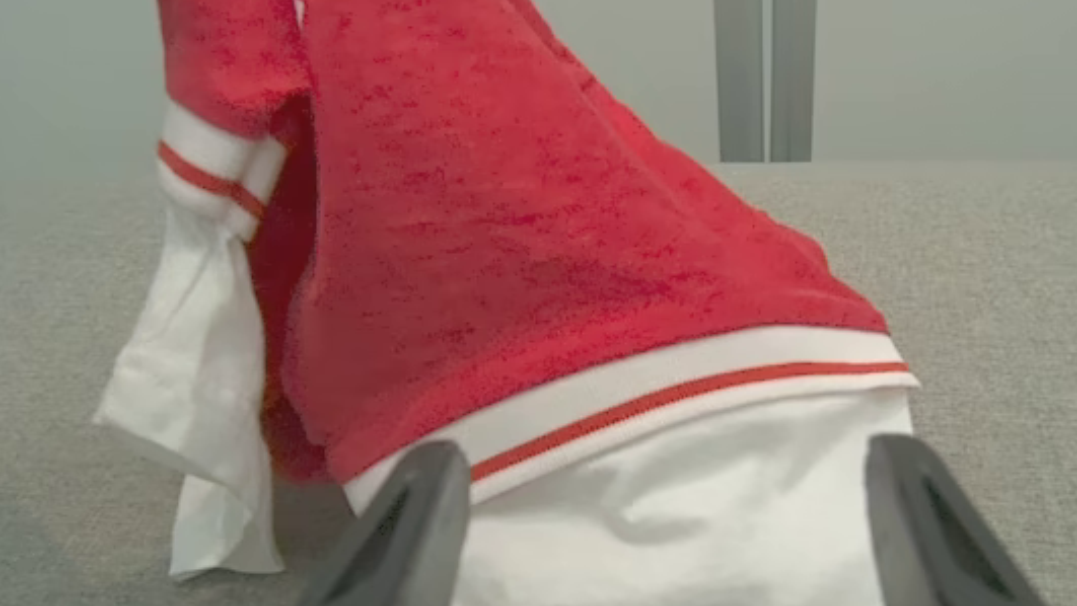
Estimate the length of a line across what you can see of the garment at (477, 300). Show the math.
Actual span ≈ 15.4 cm
Endpoints: (224, 565), (645, 126)
Apparent span = √((645 − 224)² + (565 − 126)²) = 608 px
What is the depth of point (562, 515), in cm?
21.9
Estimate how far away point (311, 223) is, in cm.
22.1
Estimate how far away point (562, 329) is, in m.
0.216
